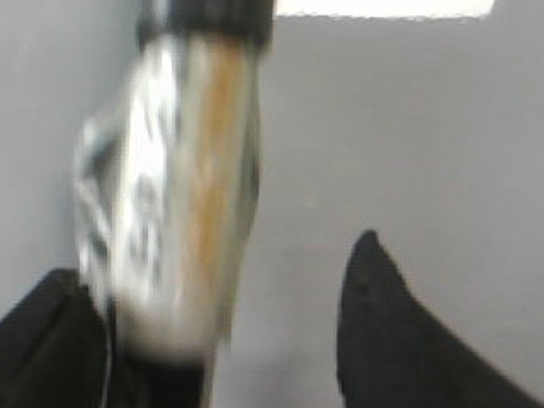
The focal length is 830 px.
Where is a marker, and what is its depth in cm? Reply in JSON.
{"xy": [167, 167], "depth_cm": 11.5}
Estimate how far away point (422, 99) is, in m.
0.14
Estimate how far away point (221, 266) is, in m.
0.12
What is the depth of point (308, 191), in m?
0.14
